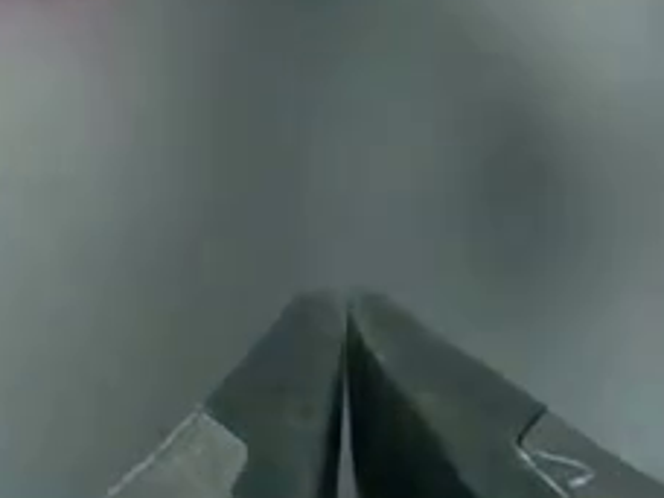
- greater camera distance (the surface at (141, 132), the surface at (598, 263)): surface at (141, 132)
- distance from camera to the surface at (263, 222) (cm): 37.6
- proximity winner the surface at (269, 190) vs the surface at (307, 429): surface at (307, 429)
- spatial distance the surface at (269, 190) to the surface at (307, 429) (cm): 31.2
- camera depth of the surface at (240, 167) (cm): 39.0
